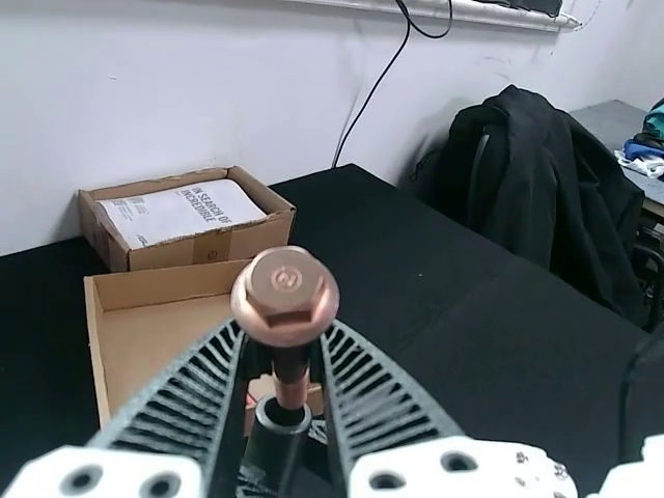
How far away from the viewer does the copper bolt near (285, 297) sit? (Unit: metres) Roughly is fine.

0.10 metres

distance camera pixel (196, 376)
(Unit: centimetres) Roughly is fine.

10 centimetres

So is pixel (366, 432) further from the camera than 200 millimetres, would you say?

no

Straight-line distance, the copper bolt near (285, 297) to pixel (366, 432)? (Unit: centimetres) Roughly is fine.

3 centimetres

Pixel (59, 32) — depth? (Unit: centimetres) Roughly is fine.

41 centimetres

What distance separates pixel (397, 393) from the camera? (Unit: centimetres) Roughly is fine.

9 centimetres

